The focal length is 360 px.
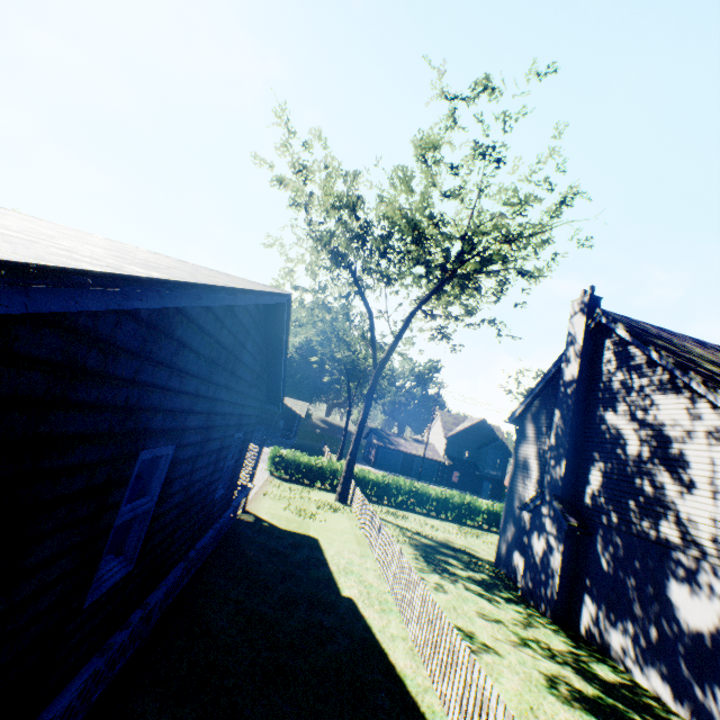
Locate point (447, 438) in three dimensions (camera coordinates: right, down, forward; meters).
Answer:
(13.02, 11.67, 53.75)

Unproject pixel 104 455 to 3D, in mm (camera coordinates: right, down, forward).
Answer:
(-2295, 853, 3229)

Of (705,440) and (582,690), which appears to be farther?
(705,440)

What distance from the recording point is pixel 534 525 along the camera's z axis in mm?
14109

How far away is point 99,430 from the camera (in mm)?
3051

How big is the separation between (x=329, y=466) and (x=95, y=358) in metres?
24.0

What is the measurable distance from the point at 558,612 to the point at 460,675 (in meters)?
8.21

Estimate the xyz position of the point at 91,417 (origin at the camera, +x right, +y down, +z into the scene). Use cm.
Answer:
(-216, 47, 289)

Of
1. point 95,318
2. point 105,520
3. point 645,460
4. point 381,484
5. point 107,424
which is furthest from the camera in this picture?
point 381,484

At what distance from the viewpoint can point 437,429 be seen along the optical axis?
194 feet

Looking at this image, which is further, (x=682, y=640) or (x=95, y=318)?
(x=682, y=640)

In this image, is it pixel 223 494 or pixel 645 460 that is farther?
pixel 645 460

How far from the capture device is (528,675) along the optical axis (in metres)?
8.36

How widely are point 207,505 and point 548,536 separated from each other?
1203cm

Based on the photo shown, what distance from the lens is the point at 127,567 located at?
4.51 meters

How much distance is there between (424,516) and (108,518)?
23976 mm

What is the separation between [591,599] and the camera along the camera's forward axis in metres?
11.5

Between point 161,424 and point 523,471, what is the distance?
54.4ft

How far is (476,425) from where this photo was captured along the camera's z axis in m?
55.1

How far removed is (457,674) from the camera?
6305mm

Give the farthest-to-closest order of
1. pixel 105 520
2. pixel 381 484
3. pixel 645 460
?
1. pixel 381 484
2. pixel 645 460
3. pixel 105 520

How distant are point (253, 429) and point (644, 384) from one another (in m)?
12.8

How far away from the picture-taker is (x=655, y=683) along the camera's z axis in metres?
9.08
